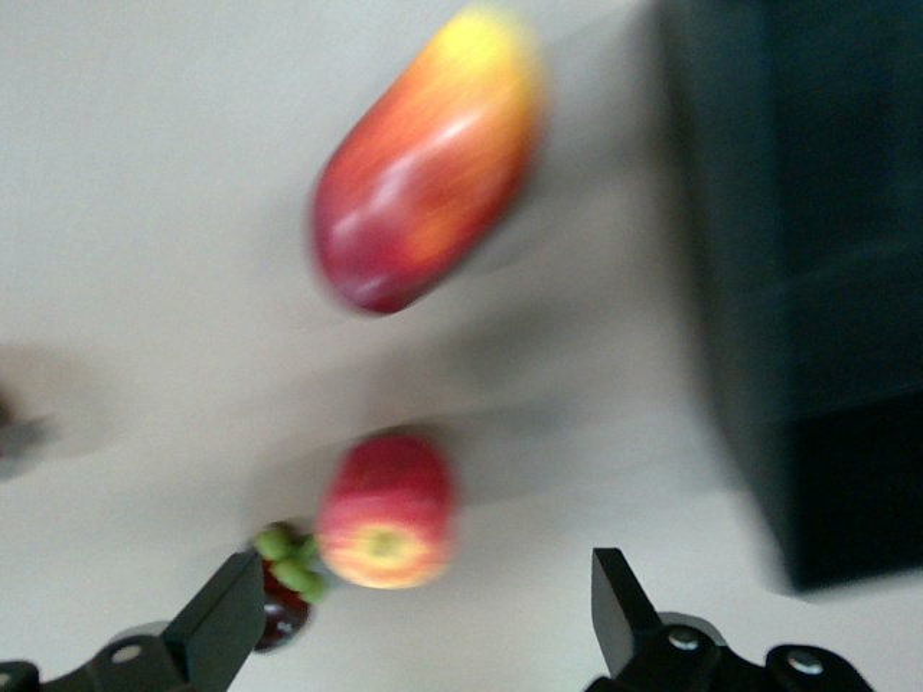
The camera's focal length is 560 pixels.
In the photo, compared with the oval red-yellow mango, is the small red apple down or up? down
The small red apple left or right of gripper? left
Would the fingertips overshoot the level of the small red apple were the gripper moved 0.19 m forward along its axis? yes
